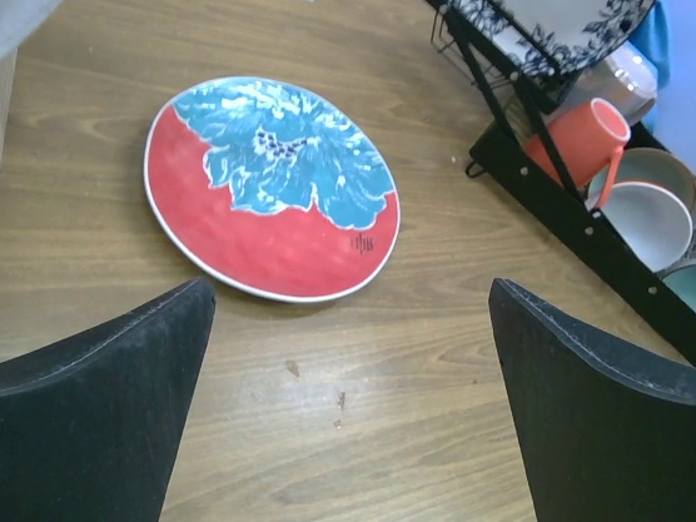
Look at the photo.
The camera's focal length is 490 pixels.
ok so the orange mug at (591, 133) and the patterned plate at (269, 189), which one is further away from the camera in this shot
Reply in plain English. As for the orange mug at (591, 133) and the patterned plate at (269, 189), the farther away is the orange mug.
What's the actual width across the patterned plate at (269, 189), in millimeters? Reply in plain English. In reality, the patterned plate at (269, 189) is 211 millimeters wide.
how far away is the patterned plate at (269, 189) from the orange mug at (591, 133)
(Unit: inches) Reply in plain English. Measured in 3D, the distance from the orange mug at (591, 133) to the patterned plate at (269, 189) is 13.1 inches.
